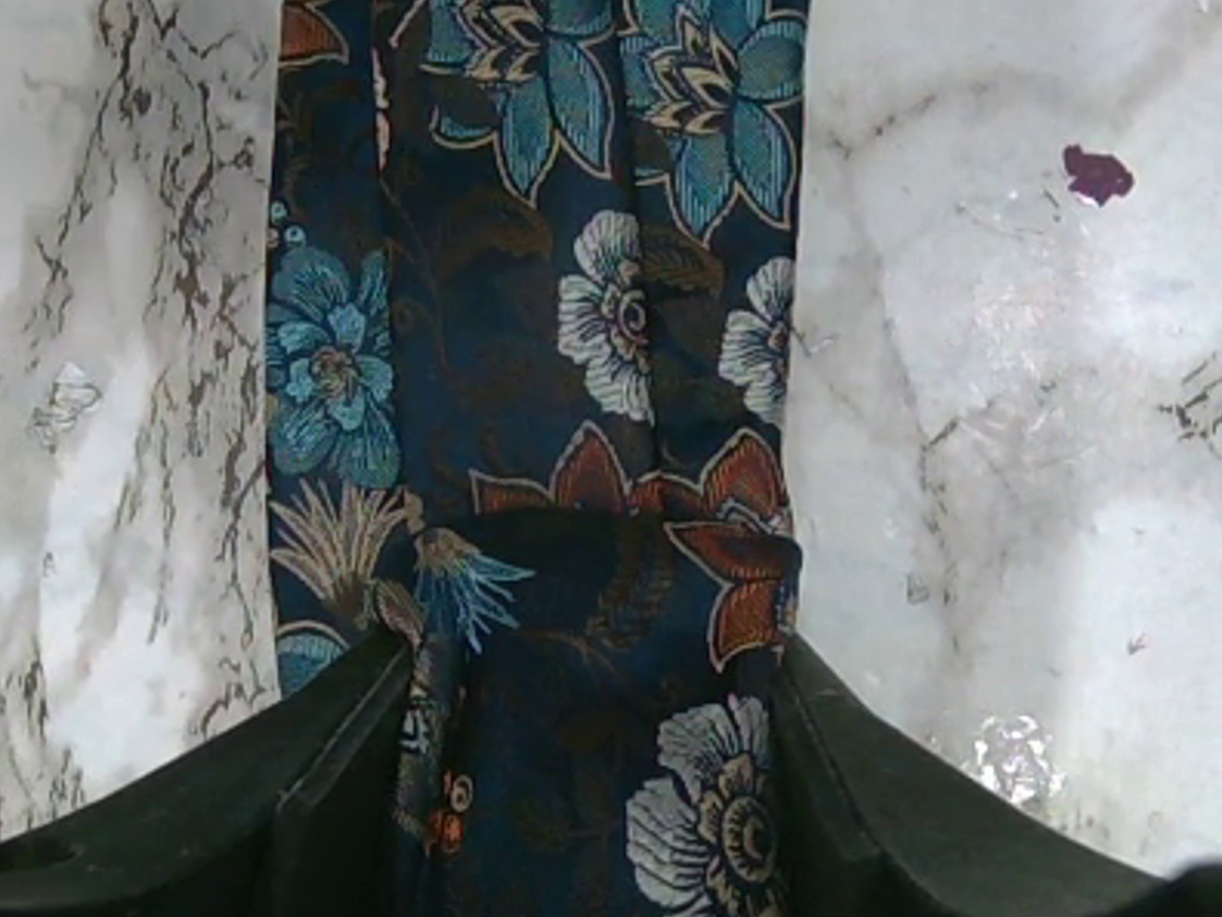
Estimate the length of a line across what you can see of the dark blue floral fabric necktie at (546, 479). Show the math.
Real size: about 6.6 cm
Edges: (269, 474), (782, 484)
Size in pixels = sqrt((782 - 269)^2 + (484 - 474)^2) = 513 px
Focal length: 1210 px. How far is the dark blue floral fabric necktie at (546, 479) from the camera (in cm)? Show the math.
Depth = focal length * real size / size in pixels = 1210 * 6.6 / 513 = 15.6 cm
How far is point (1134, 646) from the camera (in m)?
0.157
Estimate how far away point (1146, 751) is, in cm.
15.6
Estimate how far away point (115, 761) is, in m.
0.158
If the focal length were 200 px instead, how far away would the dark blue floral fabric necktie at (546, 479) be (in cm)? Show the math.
Depth = focal length * real size / size in pixels = 200 * 6.6 / 513 = 2.6 cm
